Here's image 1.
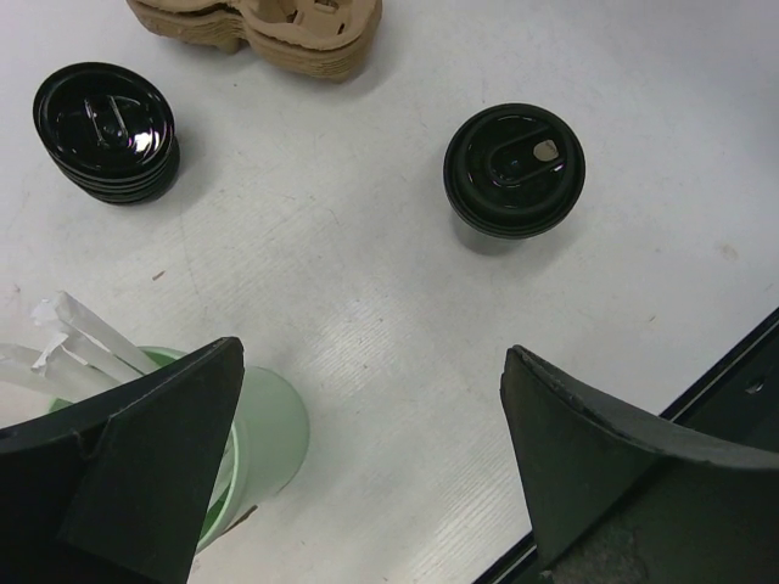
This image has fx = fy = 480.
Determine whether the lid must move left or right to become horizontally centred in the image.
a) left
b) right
a
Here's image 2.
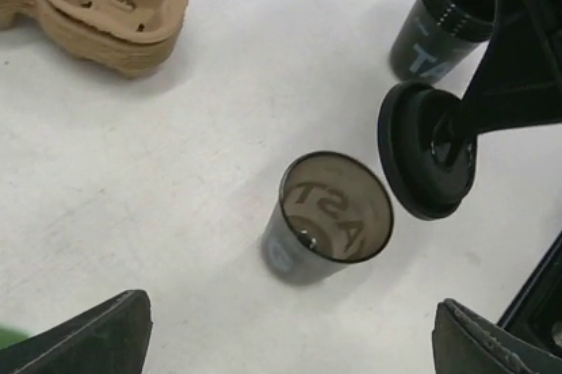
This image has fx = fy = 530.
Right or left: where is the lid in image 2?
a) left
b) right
b
